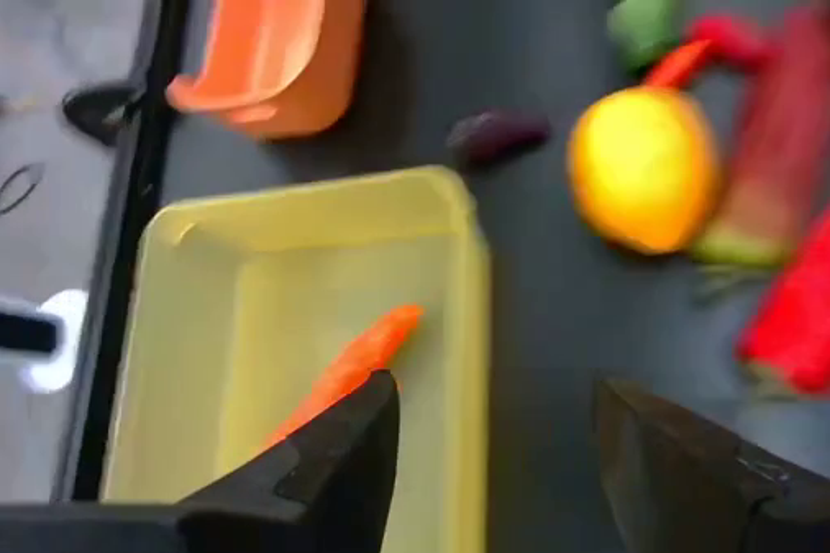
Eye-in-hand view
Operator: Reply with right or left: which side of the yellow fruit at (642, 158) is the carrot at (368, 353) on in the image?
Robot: left
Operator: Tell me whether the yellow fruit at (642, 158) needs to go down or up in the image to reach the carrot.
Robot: down
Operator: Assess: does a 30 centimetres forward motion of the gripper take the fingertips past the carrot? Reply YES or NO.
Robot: YES
